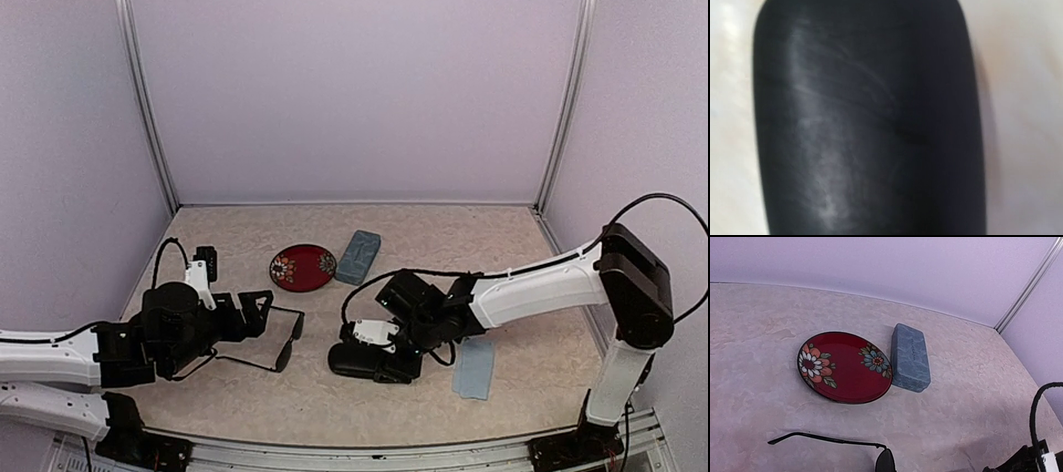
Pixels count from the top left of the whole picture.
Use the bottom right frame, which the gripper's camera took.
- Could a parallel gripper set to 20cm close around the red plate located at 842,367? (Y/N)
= Y
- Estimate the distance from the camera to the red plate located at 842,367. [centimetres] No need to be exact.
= 36
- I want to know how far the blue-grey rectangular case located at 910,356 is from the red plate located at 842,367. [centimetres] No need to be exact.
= 12
